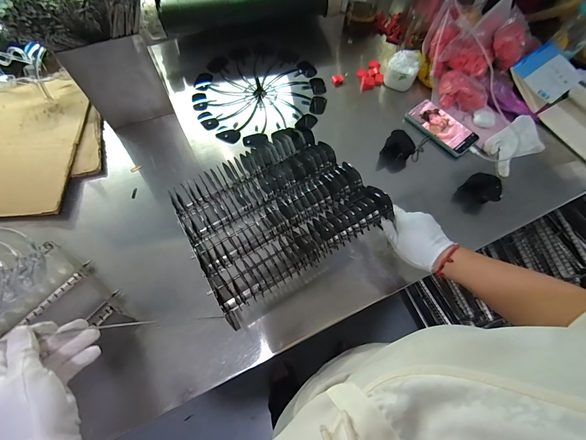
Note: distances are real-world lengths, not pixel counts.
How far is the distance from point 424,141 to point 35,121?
0.884 meters

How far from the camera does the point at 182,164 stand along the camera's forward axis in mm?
674

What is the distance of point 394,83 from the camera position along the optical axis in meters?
0.756

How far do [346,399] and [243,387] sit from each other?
1199 millimetres

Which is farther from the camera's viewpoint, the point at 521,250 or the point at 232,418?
the point at 232,418

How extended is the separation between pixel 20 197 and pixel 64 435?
1.784ft

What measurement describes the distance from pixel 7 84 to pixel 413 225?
0.855 m

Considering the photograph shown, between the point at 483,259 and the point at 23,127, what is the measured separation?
938mm

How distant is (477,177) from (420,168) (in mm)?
120

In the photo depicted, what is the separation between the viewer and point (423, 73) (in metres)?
0.761

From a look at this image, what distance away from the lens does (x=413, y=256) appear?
46.0cm

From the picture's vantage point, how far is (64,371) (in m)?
0.320

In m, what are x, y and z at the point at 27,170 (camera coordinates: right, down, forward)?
(-0.552, -0.102, 0.628)

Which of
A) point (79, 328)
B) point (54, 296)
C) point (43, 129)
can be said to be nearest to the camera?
point (79, 328)

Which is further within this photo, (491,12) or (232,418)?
(232,418)

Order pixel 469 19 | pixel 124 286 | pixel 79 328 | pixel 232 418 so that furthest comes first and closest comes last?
pixel 232 418
pixel 469 19
pixel 124 286
pixel 79 328

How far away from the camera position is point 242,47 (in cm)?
79.6

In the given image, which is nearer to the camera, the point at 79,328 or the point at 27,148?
the point at 79,328

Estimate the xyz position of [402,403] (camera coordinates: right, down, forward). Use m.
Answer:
(0.081, 0.136, 0.223)

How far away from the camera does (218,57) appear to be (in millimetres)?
799

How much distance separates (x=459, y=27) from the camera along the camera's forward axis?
2.397 feet

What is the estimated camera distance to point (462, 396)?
207 mm

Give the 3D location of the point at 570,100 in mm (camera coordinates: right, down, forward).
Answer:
(664, -287, 723)
